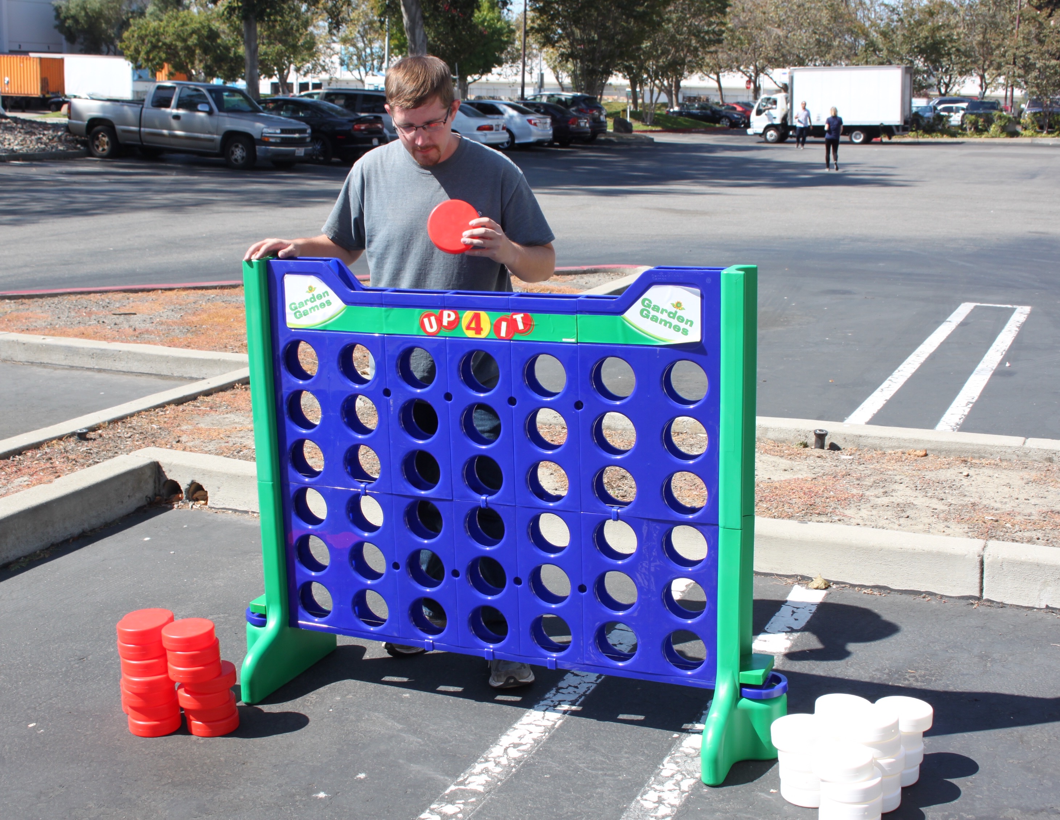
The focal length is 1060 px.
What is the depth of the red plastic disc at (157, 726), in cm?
325.4
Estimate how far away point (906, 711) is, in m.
2.898
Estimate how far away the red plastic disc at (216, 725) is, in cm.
325.8
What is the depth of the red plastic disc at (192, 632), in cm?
320.3
